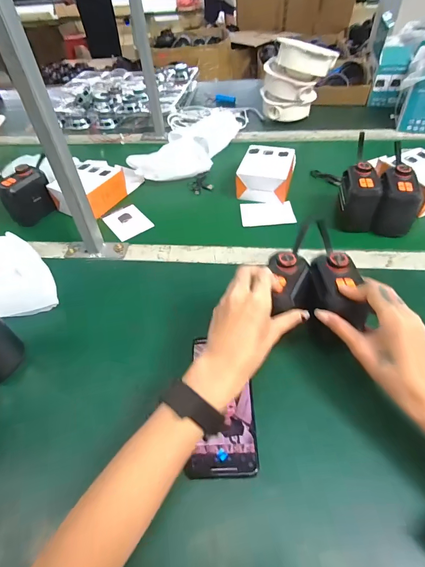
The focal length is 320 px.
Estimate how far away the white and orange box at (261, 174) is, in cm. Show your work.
Edges: (235, 172), (293, 172)
Real size ≈ 11.9 cm
Size in pixels = 293 - 235 = 58 px
Distance = focal length × real size / size in pixels = 320 × 11.9 / 58 = 65.7 cm
